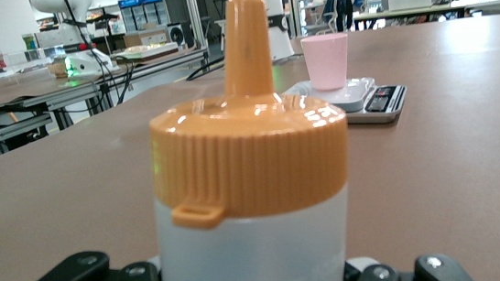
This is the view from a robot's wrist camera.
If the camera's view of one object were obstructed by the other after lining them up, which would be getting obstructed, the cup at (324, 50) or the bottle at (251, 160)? the cup
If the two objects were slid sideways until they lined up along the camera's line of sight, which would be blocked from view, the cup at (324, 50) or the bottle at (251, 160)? the cup
